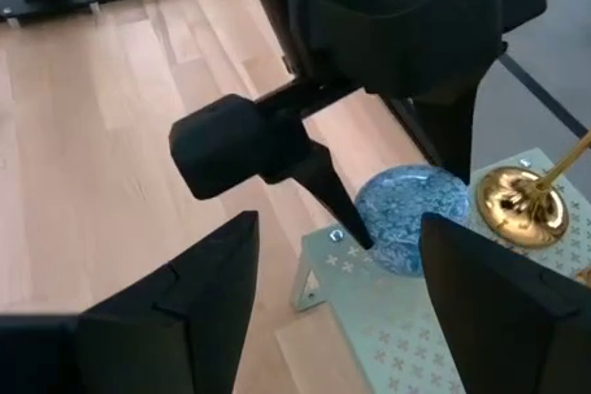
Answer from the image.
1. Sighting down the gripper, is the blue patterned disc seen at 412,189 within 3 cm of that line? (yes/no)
No.
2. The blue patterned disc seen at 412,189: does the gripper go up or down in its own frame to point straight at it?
Down.
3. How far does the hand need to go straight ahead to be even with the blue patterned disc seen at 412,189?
Roughly 10.9 cm.
